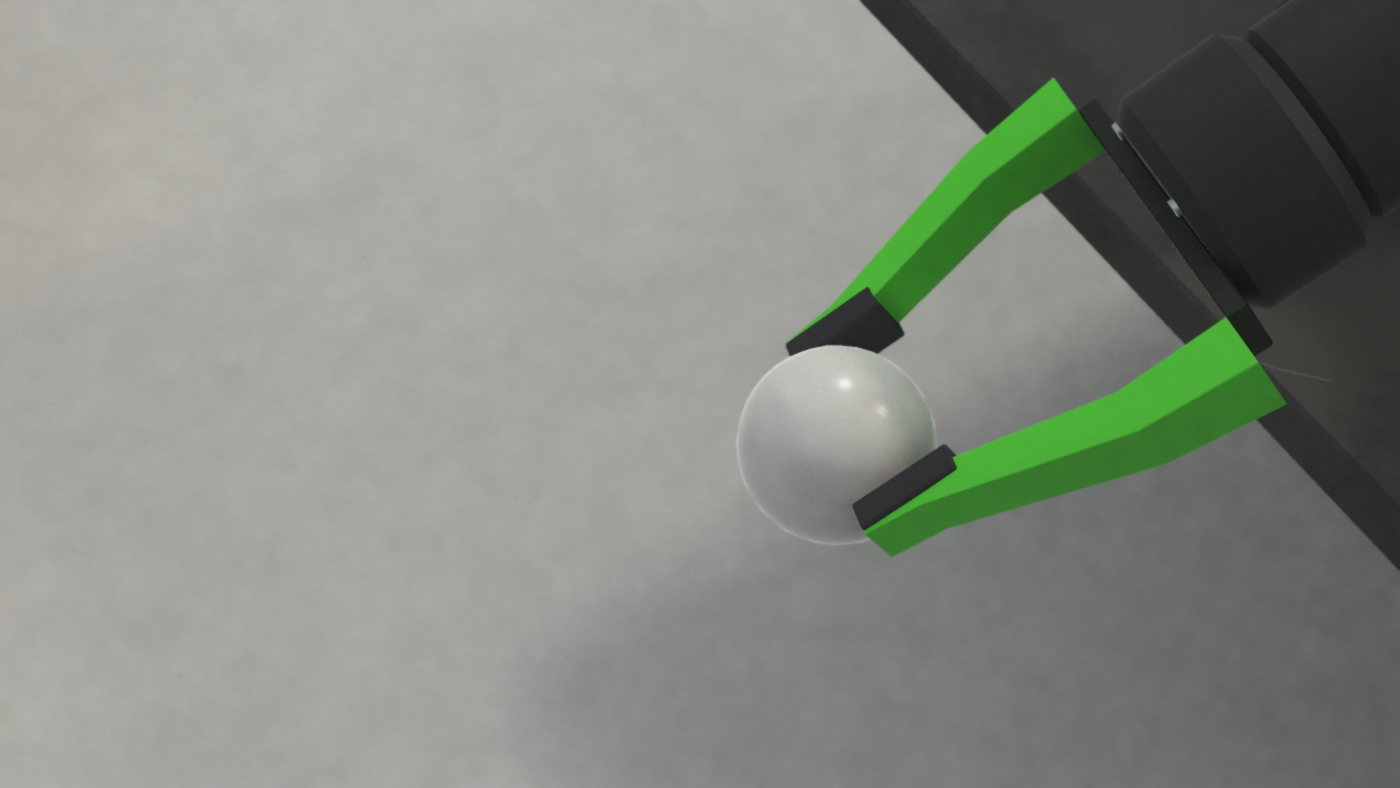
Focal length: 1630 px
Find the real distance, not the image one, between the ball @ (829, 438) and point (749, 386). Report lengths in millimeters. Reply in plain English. A string stretched from the ball @ (829, 438) to point (749, 386) would measure 971 mm.
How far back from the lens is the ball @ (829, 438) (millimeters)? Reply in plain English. The ball @ (829, 438) has a depth from the camera of 435 mm.
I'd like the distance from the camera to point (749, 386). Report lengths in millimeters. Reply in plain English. From the lens, point (749, 386) is about 1406 mm away.
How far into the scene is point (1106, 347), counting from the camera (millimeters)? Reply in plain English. Looking through the camera, point (1106, 347) is about 1419 mm away.
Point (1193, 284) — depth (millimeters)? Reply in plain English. Along the camera's viewing axis, point (1193, 284) is 673 mm out.
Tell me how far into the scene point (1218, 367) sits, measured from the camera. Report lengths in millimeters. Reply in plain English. The distance between the camera and point (1218, 367) comes out to 390 mm.
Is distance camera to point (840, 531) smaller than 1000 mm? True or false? true
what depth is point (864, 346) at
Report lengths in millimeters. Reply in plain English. From the lens, point (864, 346) is about 479 mm away.
